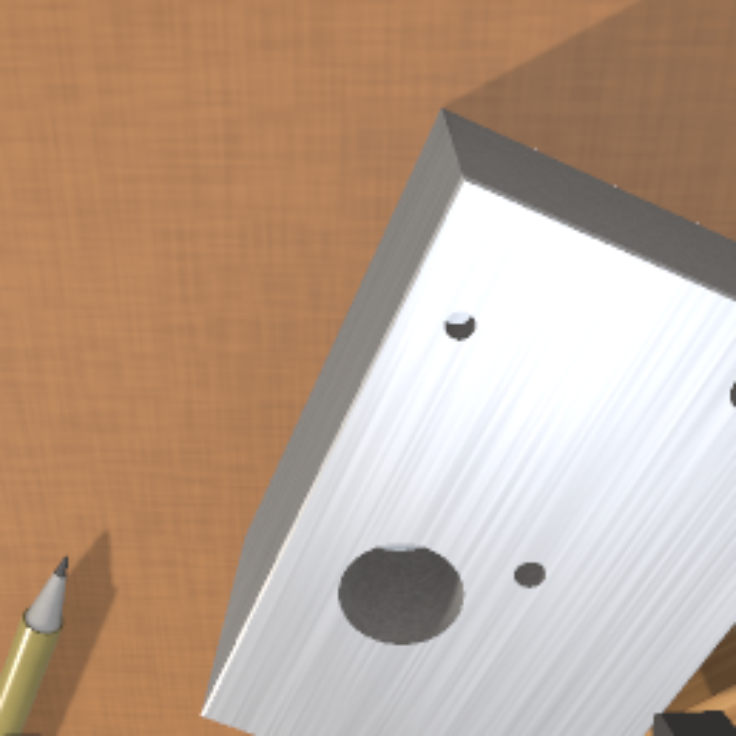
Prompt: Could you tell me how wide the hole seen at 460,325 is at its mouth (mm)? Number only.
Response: 4

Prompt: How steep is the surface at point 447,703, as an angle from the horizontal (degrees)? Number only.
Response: 0

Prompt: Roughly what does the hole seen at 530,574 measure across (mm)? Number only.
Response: 5

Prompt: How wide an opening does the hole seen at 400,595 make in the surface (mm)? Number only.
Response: 20

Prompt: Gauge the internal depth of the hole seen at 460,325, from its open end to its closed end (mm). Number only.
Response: 6

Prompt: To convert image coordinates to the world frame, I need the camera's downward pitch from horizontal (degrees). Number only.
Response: 67

